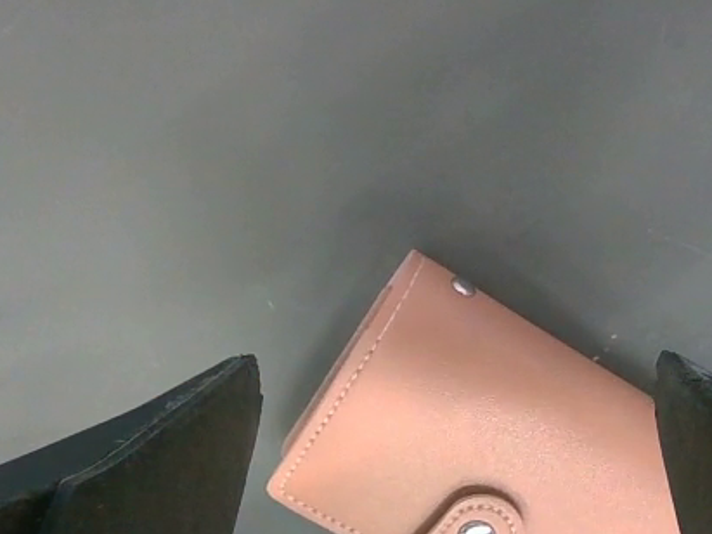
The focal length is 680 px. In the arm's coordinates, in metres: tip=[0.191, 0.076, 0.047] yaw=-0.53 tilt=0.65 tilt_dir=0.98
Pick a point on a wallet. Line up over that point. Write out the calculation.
Wallet: at (465, 448)
Going straight down, the gripper lands at: (450, 350)
Gap right in the picture: about 0.004 m
Gap up in the picture: about -0.026 m
Picture right, in the arm's axes = (cos(yaw), sin(yaw)) = (cos(-0.53), sin(-0.53)) = (0.863, -0.506)
Picture up, in the arm's axes = (-sin(yaw), cos(yaw)) = (0.506, 0.863)
Move = gap right * picture right + gap up * picture up = 0.004 * (0.863, -0.506) + (-0.026) * (0.506, 0.863) = (-0.010, -0.024) m
New position = tip + move = (0.191, 0.076) + (-0.010, -0.024) = (0.181, 0.052) m
Length of the move = sqrt((-0.010)^2 + (-0.024)^2) = 0.026 m
Lined up already (within 0.02 m)? 0.026 >= 0.02, so no
